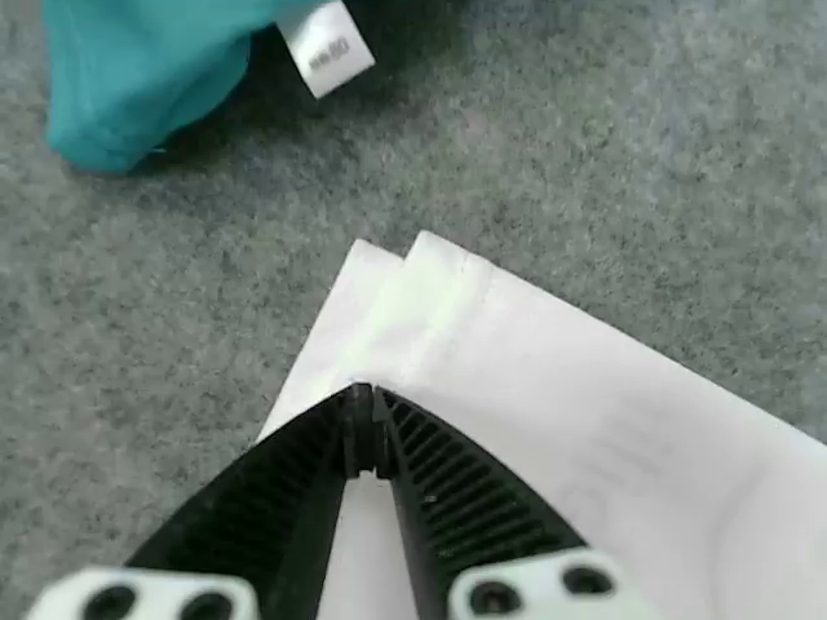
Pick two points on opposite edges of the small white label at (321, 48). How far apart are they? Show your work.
Physical size ~ 1.4 cm
Edge pixels: (295, 63), (358, 29)
Size in pixels = sqrt((358 - 295)**2 + (63 - 29)**2) = 72 px
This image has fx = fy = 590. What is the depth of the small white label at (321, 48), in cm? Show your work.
Distance = focal length * physical size / size in pixels = 590 * 1.4 / 72 = 11.5 cm
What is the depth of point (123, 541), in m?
0.131
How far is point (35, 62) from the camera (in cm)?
13.9
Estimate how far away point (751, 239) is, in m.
0.151
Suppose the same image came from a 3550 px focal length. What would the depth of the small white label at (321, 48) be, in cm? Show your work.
Distance = focal length * physical size / size in pixels = 3550 * 1.4 / 72 = 69.0 cm
